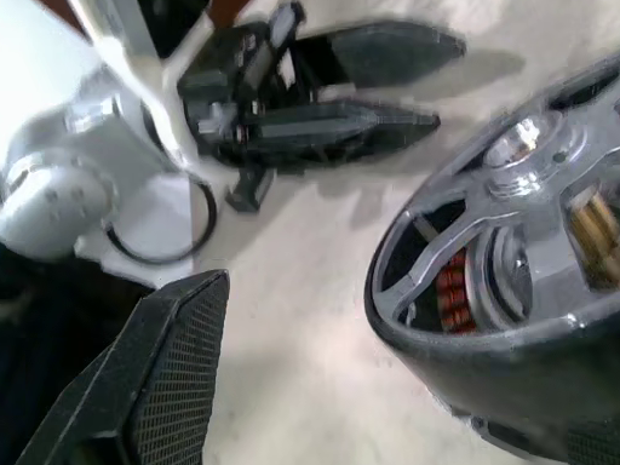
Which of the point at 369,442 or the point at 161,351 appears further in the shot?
the point at 369,442

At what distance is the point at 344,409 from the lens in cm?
18.5

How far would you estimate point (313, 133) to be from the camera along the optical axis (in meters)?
0.155

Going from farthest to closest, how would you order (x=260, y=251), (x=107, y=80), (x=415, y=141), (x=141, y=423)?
(x=260, y=251)
(x=107, y=80)
(x=415, y=141)
(x=141, y=423)

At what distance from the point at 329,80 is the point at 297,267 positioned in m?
0.097

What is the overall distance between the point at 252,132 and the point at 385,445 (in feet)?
0.386

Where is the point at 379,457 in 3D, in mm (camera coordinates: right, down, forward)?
(24, 78, 163)

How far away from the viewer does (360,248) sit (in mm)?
225

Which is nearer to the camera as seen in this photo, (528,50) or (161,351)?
(161,351)

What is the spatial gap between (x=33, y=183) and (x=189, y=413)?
0.183 m

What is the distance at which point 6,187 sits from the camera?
0.726ft

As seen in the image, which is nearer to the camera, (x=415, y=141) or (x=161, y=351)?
(x=161, y=351)

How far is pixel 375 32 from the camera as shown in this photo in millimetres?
173

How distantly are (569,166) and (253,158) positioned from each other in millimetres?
111

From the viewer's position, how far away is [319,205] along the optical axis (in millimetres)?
269

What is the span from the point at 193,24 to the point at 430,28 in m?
0.082

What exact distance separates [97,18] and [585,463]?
16.9cm

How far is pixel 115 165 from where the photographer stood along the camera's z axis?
0.222m

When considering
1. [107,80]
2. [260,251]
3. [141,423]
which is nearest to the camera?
[141,423]

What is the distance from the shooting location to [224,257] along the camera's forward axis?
31.6 centimetres

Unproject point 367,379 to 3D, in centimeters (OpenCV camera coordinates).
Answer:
(2.3, 5.7, 18.4)

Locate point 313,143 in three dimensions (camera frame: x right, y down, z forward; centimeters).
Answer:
(0.1, -2.9, 15.5)

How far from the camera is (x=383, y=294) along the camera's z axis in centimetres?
10.5
